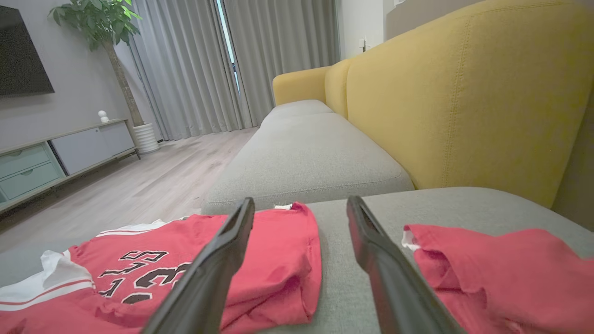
(1) Need to know how much deeper the spot at (117, 35) is than the spot at (327, 233). Reply in plain English.
Solution: The difference in camera distance, the spot at (117, 35) minus the spot at (327, 233), is 2.12 m.
(2) i need the depth for the spot at (169, 150)
Reply in plain English.
Solution: The camera is separated from the spot at (169, 150) by 2.96 m.
(3) Now determine: the spot at (158, 238) or the spot at (426, 177), which is farther from the camera? Reply in plain English.
Solution: Of the spot at (158, 238) and the spot at (426, 177), the one farther from the camera is the spot at (426, 177).
(4) Verify: the spot at (114, 195) has smaller depth from the camera than the spot at (267, 61).
Solution: Yep.
(5) I want to know how far the spot at (117, 35) is from the spot at (426, 177). Reply in plain English.
Solution: The distance separating the spot at (117, 35) and the spot at (426, 177) is roughly 3.41 m.
(6) Can you estimate how far the spot at (267, 61) is from the spot at (114, 195)? Reply in plain English.
Solution: Straight-line distance, the spot at (114, 195) to the spot at (267, 61): 2.58 m.
